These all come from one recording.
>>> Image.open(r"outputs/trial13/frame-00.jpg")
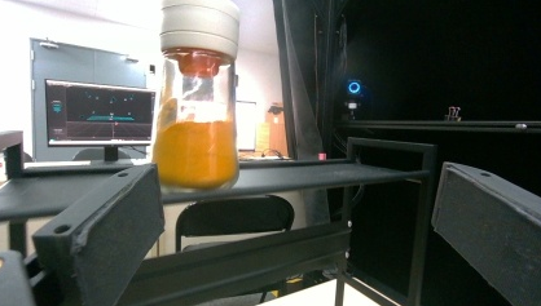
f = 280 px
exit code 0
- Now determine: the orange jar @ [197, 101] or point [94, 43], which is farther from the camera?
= point [94, 43]
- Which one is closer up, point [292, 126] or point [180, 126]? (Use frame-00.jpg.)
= point [180, 126]
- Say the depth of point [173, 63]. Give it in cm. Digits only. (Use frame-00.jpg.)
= 20.8
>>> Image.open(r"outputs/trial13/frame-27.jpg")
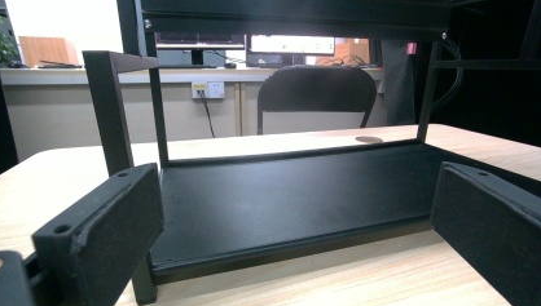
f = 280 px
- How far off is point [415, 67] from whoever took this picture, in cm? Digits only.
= 148.1
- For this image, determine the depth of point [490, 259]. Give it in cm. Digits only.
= 6.8
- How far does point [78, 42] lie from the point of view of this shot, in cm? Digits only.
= 283.2
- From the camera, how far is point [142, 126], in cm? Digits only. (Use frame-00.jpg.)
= 171.9
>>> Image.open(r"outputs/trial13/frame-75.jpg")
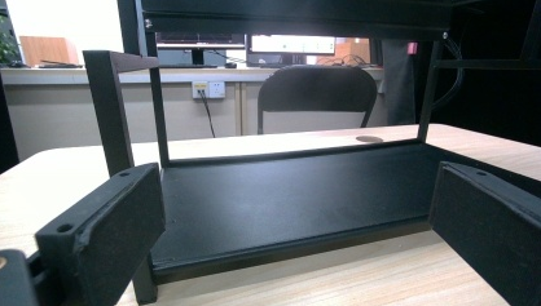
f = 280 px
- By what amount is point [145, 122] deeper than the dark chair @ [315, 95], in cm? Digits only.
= 40.1
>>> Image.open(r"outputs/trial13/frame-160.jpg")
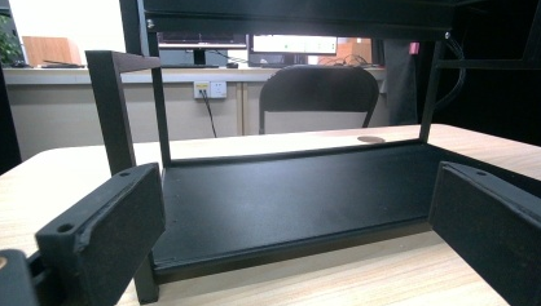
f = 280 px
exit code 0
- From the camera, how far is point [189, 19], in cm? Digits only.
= 31.8
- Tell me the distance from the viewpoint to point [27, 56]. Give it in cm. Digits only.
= 277.5
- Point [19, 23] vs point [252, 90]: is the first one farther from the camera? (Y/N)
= Y
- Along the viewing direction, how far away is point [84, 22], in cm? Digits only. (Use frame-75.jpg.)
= 279.2
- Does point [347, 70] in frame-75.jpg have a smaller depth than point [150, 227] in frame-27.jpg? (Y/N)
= N
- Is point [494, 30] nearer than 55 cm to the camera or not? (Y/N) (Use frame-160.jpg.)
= N
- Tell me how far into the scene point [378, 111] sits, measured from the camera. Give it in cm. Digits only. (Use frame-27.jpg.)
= 180.0
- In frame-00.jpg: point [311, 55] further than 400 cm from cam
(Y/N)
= N
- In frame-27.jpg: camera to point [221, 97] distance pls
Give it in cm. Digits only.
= 155.1
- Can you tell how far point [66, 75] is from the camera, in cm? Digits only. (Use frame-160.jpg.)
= 128.2
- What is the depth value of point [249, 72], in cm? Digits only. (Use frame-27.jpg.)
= 154.8
